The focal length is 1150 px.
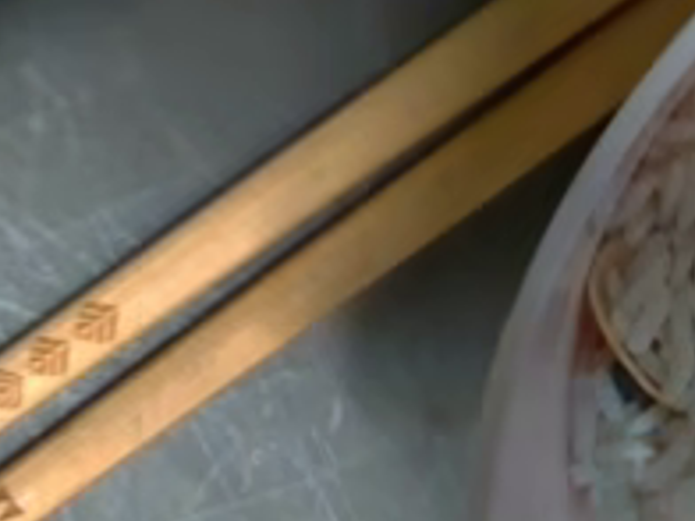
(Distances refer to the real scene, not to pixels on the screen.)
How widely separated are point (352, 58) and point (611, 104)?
0.089ft

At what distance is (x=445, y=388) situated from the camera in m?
0.13

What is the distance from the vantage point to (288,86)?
0.12 meters

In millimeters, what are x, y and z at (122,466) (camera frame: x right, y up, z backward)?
(-27, -24, -137)

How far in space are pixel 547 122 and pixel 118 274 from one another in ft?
0.16

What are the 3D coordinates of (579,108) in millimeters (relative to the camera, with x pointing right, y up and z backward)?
(23, 15, -116)

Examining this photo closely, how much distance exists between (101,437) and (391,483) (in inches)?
1.34

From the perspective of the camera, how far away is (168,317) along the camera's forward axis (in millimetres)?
130

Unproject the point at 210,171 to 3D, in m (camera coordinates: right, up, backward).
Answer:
(-0.015, 0.010, -0.126)

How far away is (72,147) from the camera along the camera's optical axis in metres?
0.13

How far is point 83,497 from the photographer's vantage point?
138mm

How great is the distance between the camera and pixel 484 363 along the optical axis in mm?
129

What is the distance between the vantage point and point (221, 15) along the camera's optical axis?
12.1 cm

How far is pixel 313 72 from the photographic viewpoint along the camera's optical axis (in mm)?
122

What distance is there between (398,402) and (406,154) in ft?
0.10

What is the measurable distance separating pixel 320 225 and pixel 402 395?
0.02 metres

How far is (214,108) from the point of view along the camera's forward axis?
124mm
